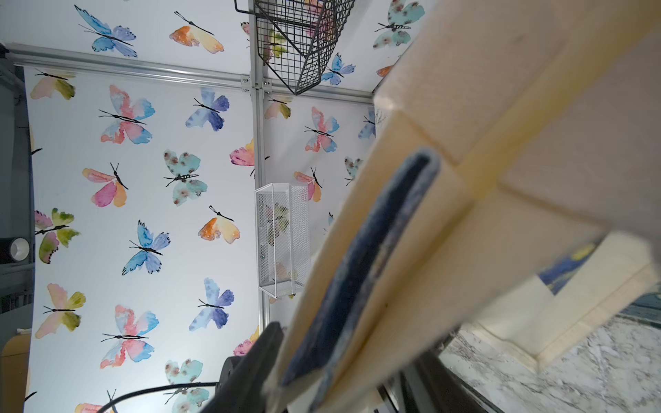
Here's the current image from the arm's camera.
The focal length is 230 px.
Question: the depth at the spot at pixel <188, 355>?
Answer: 649 mm

Question: From where this photo was taken, how far away is the spot at pixel <255, 135>?
Answer: 696 mm

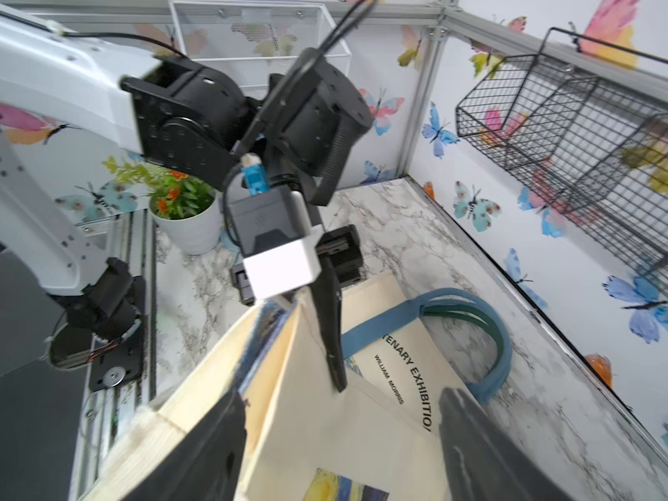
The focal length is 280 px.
Question: the depth at the spot at pixel <495, 413>?
Answer: 468 mm

Question: From where this photo was taken, how far away is the spot at pixel <540, 302>?
Answer: 614 mm

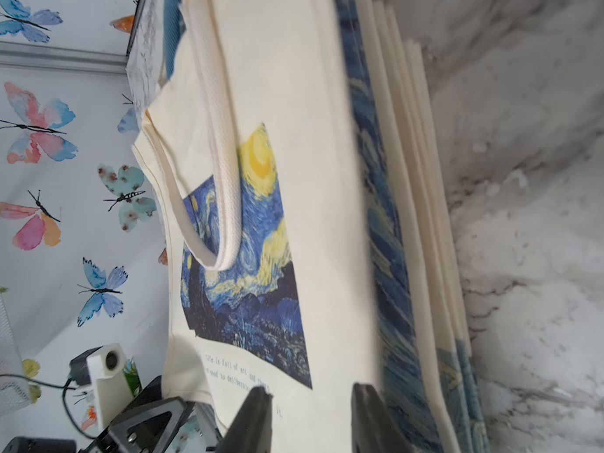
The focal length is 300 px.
Question: the depth at the spot at pixel <203, 44>?
Answer: 156 mm

Question: From where this photo was taken, how far away is the spot at pixel <48, 338>?
Answer: 617 mm

